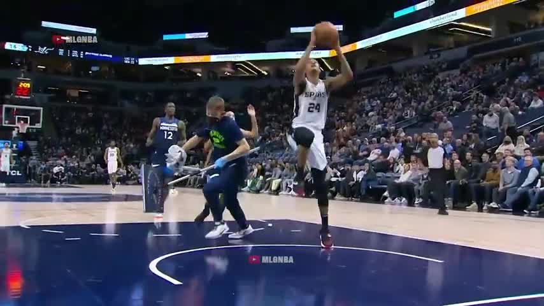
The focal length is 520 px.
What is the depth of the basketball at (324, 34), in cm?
428.5
